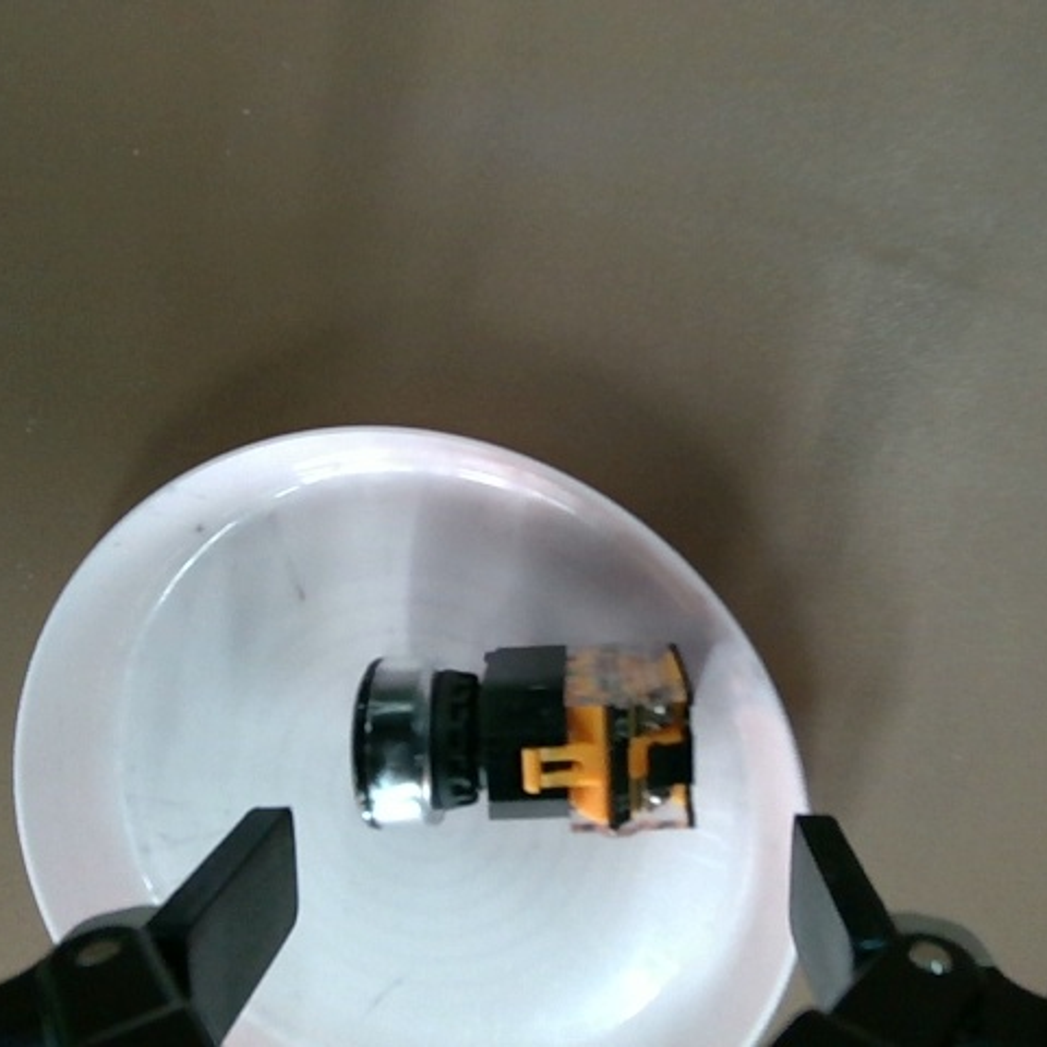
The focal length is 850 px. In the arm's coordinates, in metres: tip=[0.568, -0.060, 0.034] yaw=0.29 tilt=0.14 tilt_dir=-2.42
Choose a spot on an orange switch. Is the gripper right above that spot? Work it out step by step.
Orange switch: at (524, 736)
Going straight down, the gripper lands at: (555, 824)
Error right in the picture ≈ -0.005 m
Error up in the picture ≈ 0.020 m
Picture right, in the arm's axes = (cos(yaw), sin(yaw)) = (cos(0.29), sin(0.29)) = (0.958, 0.286)
Picture up, in the arm's axes = (-sin(yaw), cos(yaw)) = (-0.286, 0.958)
Move = error right × picture right + error up × picture up = -0.005 × (0.958, 0.286) + 0.020 × (-0.286, 0.958) = (-0.011, 0.018) m
Target = tip + move = (0.568, -0.060) + (-0.011, 0.018) = (0.557, -0.042) m
Length of the move = √((-0.011)² + 0.018²) = 0.021 m
Lined up (within 0.02 m)? 0.021 ≥ 0.02, so no
